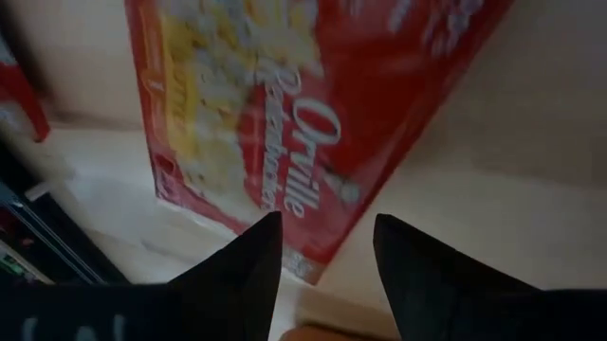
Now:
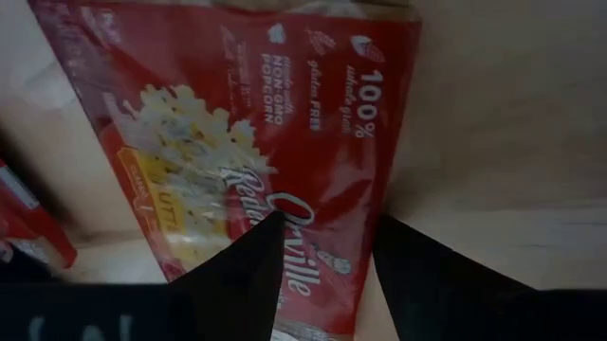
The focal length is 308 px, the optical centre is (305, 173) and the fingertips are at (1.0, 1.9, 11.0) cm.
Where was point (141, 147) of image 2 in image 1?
[172, 7]
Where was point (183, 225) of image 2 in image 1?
[191, 114]
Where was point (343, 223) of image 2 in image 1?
[370, 148]
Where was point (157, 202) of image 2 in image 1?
[170, 80]
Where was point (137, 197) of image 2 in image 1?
[147, 69]
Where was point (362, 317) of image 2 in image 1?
[345, 248]
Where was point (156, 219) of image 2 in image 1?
[163, 100]
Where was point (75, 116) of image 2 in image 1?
out of view
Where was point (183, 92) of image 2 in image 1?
out of view
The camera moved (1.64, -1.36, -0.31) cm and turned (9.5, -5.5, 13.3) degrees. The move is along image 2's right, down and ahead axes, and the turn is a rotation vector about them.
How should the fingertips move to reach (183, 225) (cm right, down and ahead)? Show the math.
In image 1: (191, 114)
Lens distortion: small
With the camera's turn undone = (191, 114) rotated by (-9.5, 5.5, -13.3) degrees = (220, 190)
Disparity in x = 220 - 183 = 37 px
Pixels from centre = 220 - 305 = -85 px
Depth = (focal length · move right - pixels from centre · move ahead) / disparity = (308 · 1.64 - (-85) · (-0.31)) / 37 = (505.12 - 26.35) / 37 = 478.77 / 37 = 12.9 cm
Right of the camera = (x - centre x) · depth / focal length = (183 - 305) · 12.9 / 308 = -5.1 cm
Down from the camera = (y - centre y) · depth / focal length = (225 - 173) · 12.9 / 308 = 2.2 cm
Offset = (right, down, depth) - fingertips = (-5.1, 2.2, 12.9) - (1.0, 1.9, 11.0) = (-6.1, 0.3, 1.9) cm
Between the fingers? no
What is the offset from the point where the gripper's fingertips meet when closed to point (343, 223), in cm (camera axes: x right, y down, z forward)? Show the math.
In image 1: (370, 148)
Lens distortion: small
With the camera's turn undone = (370, 148) rotated by (-9.5, 5.5, -13.3) degrees = (399, 181)
Disparity in x = 399 - 343 = 56 px
Pixels from centre = 399 - 305 = 94 px
Depth = (focal length · move right - pixels from centre · move ahead) / disparity = (308 · 1.64 - 94 · (-0.31)) / 56 = (505.12 - (-29.14)) / 56 = 534.26 / 56 = 9.5 cm
Right of the camera = (x - centre x) · depth / focal length = (343 - 305) · 9.5 / 308 = 1.2 cm
Down from the camera = (y - centre y) · depth / focal length = (223 - 173) · 9.5 / 308 = 1.5 cm
Offset = (right, down, depth) - fingertips = (1.2, 1.5, 9.5) - (1.0, 1.9, 11.0) = (0.2, -0.4, -1.5) cm
Between the fingers? yes
